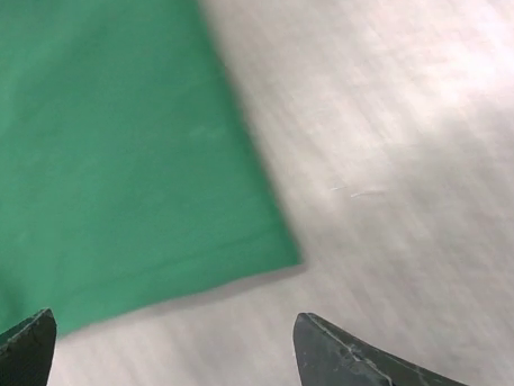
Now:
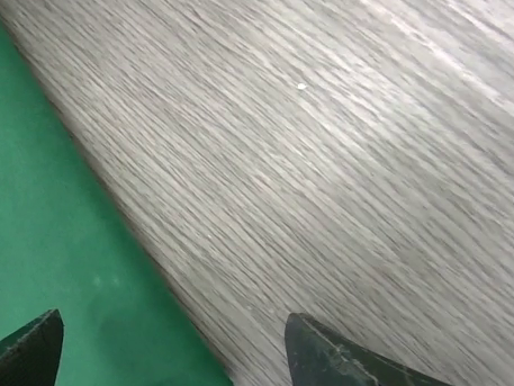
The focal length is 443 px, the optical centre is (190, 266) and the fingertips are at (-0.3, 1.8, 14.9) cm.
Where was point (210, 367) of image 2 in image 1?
[281, 237]
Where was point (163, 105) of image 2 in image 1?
out of view
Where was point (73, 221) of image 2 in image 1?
[184, 68]
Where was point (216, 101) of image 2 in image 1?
out of view
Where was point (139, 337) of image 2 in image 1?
[220, 197]
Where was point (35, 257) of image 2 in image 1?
[133, 101]
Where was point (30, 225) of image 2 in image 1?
[135, 69]
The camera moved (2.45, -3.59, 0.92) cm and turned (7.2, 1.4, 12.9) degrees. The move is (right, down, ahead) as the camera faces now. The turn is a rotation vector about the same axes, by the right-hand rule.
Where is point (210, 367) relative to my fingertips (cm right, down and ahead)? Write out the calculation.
In image 1: (281, 237)
Lens distortion: small
With the camera's turn undone = (281, 237) rotated by (-7.2, -1.4, -12.9) degrees = (267, 274)
Shift in y = 274 - 367 = -93 px
Pixels from centre = 274 - 266 = 8 px
Depth = (focal length · move down - pixels from centre · move ahead) / shift = (443 · (-3.59) - 8 · 0.92) / (-93) = (-1590.37 - 7.36) / (-93) = -1597.73 / (-93) = 17.2 cm
Right of the camera = (x - centre x) · depth / focal length = (210 - 190) · 17.2 / 443 = 0.8 cm
Down from the camera = (y - centre y) · depth / focal length = (367 - 266) · 17.2 / 443 = 3.9 cm
Offset = (right, down, depth) - fingertips = (0.8, 3.9, 17.2) - (-0.3, 1.8, 14.9) = (1.1, 2.1, 2.3) cm
Would closing now pinch that exact spot? no
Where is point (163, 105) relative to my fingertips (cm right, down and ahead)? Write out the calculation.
In image 1: out of view, so can't triangulate
Estimated depth ≈ 15.9 cm
Right of the camera = (x - centre x) · depth / focal length = (163 - 190) · 15.9 / 443 = -1.0 cm
Down from the camera = (y - centre y) · depth / focal length = (105 - 266) · 15.9 / 443 = -5.8 cm
Offset = (right, down, depth) - fingertips = (-1.0, -5.8, 15.9) - (-0.3, 1.8, 14.9) = (-0.7, -7.6, 1.0) cm
Would closing now pinch that exact spot? no
